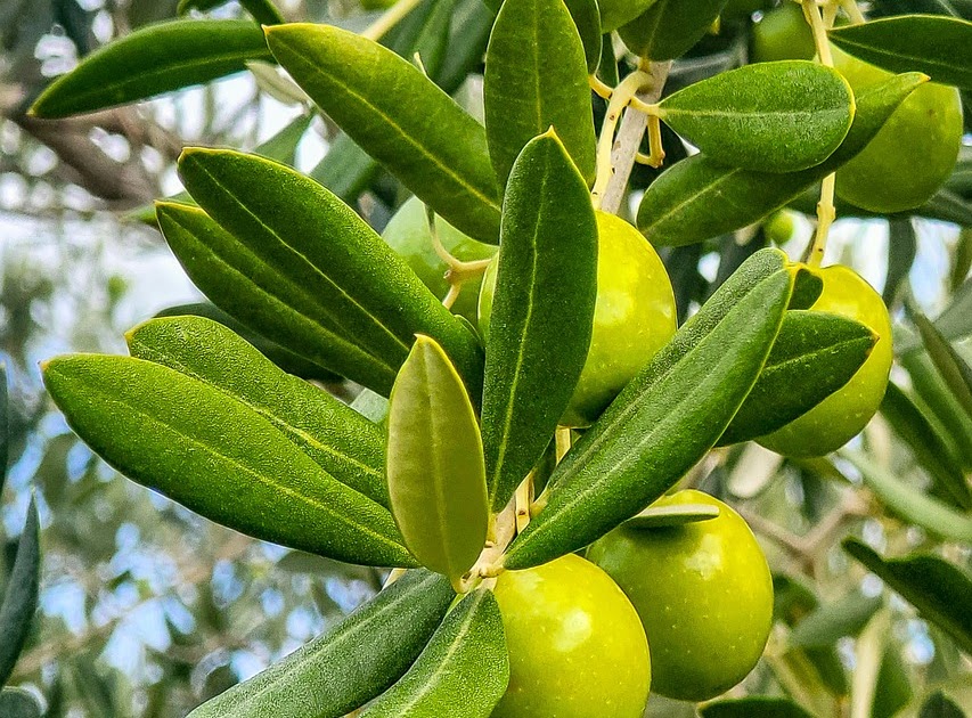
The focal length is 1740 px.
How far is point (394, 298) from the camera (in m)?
0.16
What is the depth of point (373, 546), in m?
0.15
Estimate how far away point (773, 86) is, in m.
0.17
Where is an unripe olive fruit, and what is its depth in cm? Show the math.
Location: (613, 317)
Endpoints: (583, 424), (636, 230)
Size in the image = sqrt((636 - 583)^2 + (424 - 230)^2) = 201 px
Physical size: about 1.9 cm
Distance from the camera = focal length * physical size / size in the image = 1740 * 1.9 / 201 = 16.4 cm
